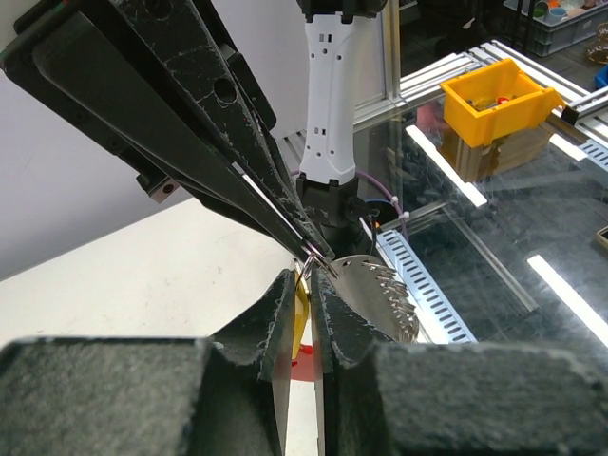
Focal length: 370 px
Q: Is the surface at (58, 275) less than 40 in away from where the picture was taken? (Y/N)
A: Y
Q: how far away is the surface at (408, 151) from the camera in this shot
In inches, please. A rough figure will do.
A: 28
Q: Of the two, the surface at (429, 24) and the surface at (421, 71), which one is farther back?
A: surface at (429, 24)
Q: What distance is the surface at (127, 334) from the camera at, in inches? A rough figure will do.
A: 23
